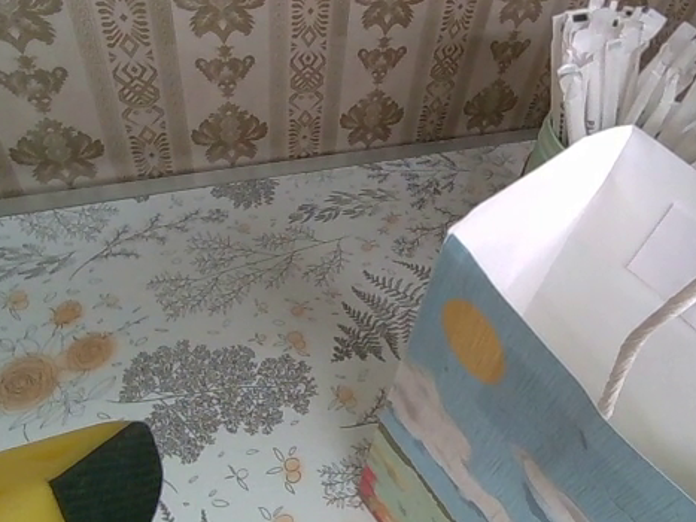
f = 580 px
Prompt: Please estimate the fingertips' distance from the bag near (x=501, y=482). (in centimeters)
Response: 13.0 cm

